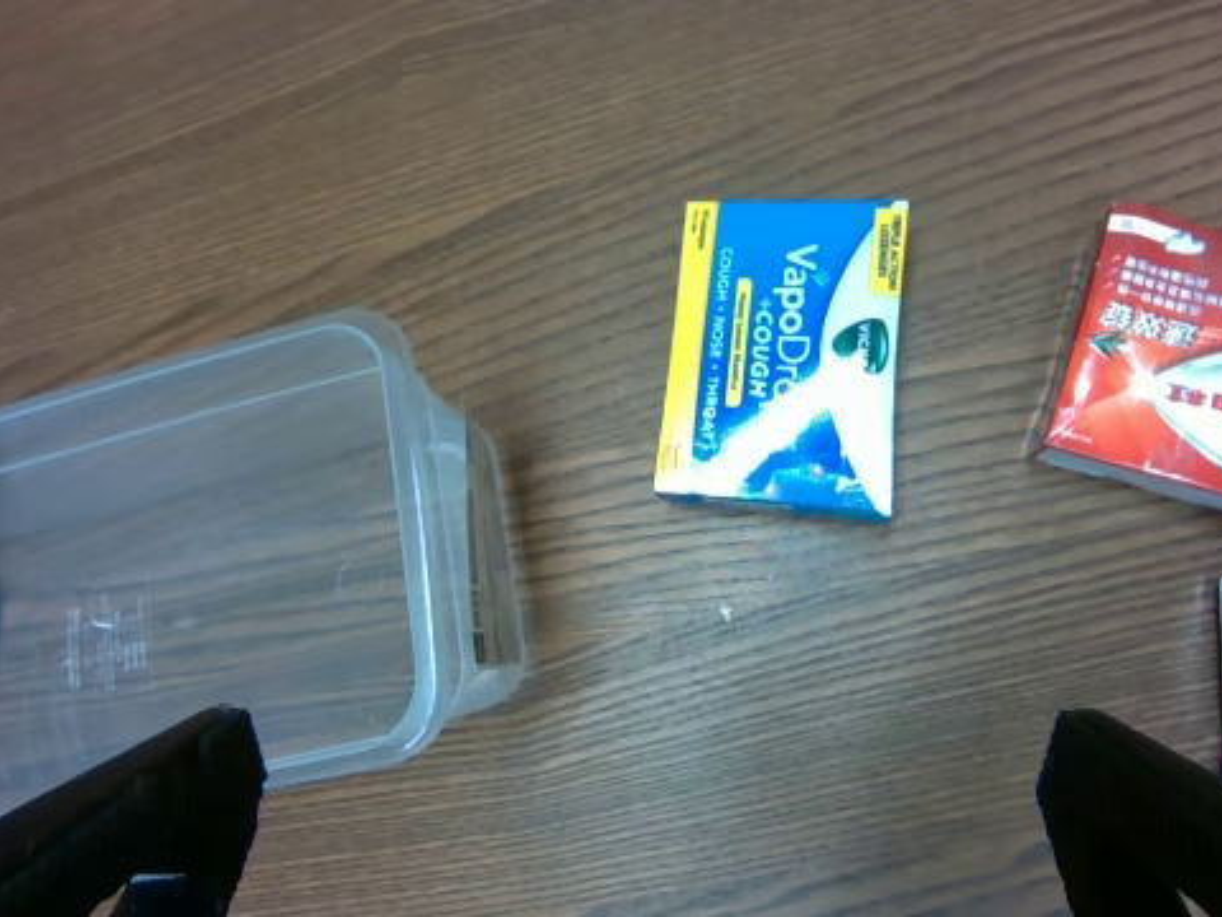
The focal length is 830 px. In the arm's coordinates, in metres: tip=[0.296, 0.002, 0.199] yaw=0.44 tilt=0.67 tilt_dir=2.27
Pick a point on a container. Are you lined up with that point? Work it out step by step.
Container: at (220, 518)
Spot straight below the gripper: (757, 674)
Offset right in the image ≈ -0.231 m
Offset up in the image ≈ 0.063 m
Image right, in the arm's axes = (cos(yaw), sin(yaw)) = (cos(0.44), sin(0.44)) = (0.905, 0.426)
Image up, in the arm's axes = (-sin(yaw), cos(yaw)) = (-0.426, 0.905)
Move = offset right × image right + offset up × image up = -0.231 × (0.905, 0.426) + 0.063 × (-0.426, 0.905) = (-0.236, -0.041) m
Goal = tip + move = (0.296, 0.002) + (-0.236, -0.041) = (0.060, -0.039) m
Distance to move = √((-0.236)² + (-0.041)²) = 0.240 m
Lined up (within 0.02 m)? 0.240 ≥ 0.02, so no
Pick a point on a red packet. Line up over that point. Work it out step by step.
Red packet: at (1202, 327)
Spot straight below the gripper: (757, 674)
Offset right in the image ≈ 0.145 m
Offset up in the image ≈ 0.109 m
Image right, in the arm's axes = (cos(yaw), sin(yaw)) = (cos(0.44), sin(0.44)) = (0.905, 0.426)
Image up, in the arm's axes = (-sin(yaw), cos(yaw)) = (-0.426, 0.905)
Move = offset right × image right + offset up × image up = 0.145 × (0.905, 0.426) + 0.109 × (-0.426, 0.905) = (0.085, 0.160) m
Goal = tip + move = (0.296, 0.002) + (0.085, 0.160) = (0.381, 0.162) m
Distance to move = √(0.085² + 0.160²) = 0.181 m
Lined up before the move (within 0.02 m)? 0.181 ≥ 0.02, so no
